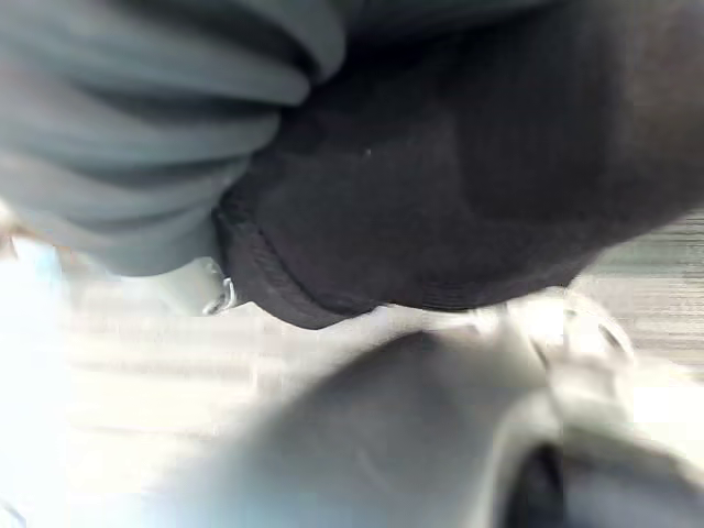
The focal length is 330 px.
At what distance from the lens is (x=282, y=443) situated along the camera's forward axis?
5.91 inches

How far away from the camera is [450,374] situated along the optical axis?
0.168 m

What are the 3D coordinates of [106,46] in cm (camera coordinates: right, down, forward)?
(-3.5, -3.4, 4.8)

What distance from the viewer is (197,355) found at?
2.691 ft

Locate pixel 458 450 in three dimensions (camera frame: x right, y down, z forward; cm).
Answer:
(4.8, 7.2, 13.7)

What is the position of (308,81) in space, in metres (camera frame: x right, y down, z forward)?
(-0.007, -0.041, 0.070)

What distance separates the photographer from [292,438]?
0.151m

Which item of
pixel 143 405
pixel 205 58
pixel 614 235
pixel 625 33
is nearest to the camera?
pixel 205 58

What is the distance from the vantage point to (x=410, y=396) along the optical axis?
0.158 meters

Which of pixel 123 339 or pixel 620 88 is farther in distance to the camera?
pixel 123 339

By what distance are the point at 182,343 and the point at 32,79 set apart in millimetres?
878

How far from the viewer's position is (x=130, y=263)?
0.096 metres

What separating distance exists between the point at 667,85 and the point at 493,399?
0.130 metres

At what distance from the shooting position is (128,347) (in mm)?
860

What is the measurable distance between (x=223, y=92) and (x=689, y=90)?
0.107 metres

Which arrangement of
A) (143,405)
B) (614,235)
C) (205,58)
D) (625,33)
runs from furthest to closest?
(143,405) → (614,235) → (625,33) → (205,58)

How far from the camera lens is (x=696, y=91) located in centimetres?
7.7

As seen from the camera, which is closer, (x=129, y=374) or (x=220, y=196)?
(x=220, y=196)

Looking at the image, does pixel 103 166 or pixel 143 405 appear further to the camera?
pixel 143 405

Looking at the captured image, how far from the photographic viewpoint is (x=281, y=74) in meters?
0.063

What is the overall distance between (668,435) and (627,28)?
18.3cm

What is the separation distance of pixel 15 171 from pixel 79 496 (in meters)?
1.185
